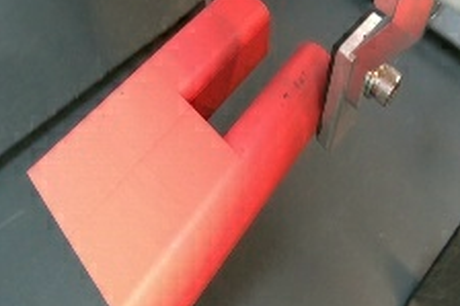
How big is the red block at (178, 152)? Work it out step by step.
True span ≈ 11.0 cm
Opposite edges: (88, 269), (267, 37)
Span in the image = √((267 - 88)² + (269 - 37)²) = 293 px
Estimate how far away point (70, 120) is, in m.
0.21
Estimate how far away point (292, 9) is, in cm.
26.5
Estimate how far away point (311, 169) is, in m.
0.20
